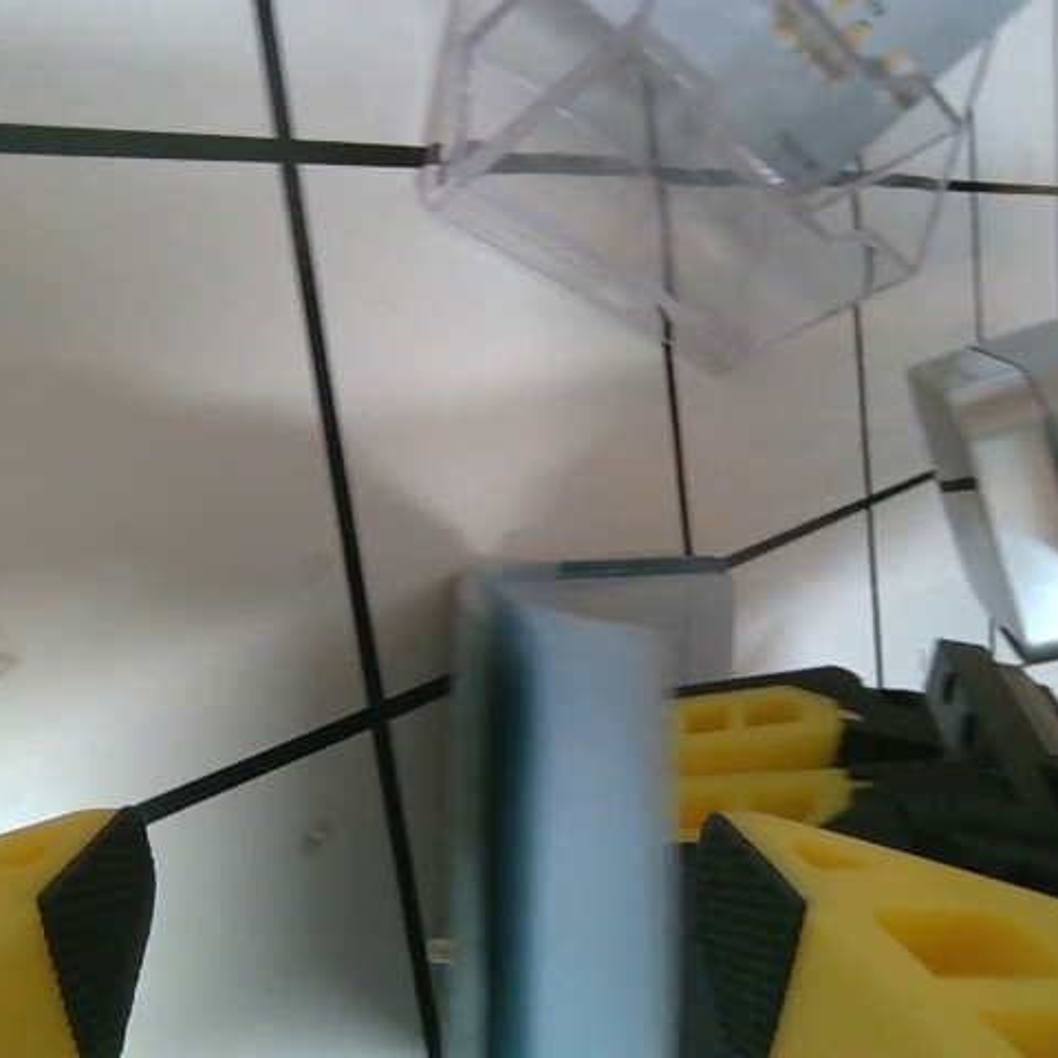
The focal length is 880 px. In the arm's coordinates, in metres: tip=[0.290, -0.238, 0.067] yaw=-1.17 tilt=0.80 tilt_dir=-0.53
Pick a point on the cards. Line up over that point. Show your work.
Cards: pixel (823, 45)
Spot straight below the gripper: (187, 742)
Gap right in the image ~ 0.118 m
Gap up in the image ~ 0.132 m
Image right, in the arm's axes = (cos(yaw), sin(yaw)) = (cos(-1.17), sin(-1.17)) = (0.390, -0.921)
Image up, in the arm's axes = (-sin(yaw), cos(yaw)) = (0.921, 0.390)
Move = gap right * image right + gap up * image up = 0.118 * (0.390, -0.921) + 0.132 * (0.921, 0.390) = (0.168, -0.057) m
Goal = tip + move = (0.290, -0.238) + (0.168, -0.057) = (0.458, -0.295) m
Distance to move = sqrt(0.168**2 + (-0.057)**2) = 0.177 m
Lined up already (within 0.02 m)? 0.177 >= 0.02, so no
